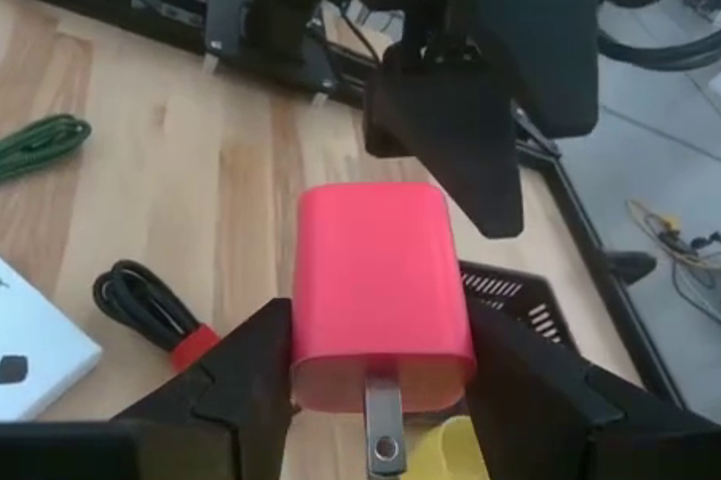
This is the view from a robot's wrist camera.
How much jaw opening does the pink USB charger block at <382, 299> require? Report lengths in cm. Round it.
3 cm

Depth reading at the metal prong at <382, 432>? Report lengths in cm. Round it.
9 cm

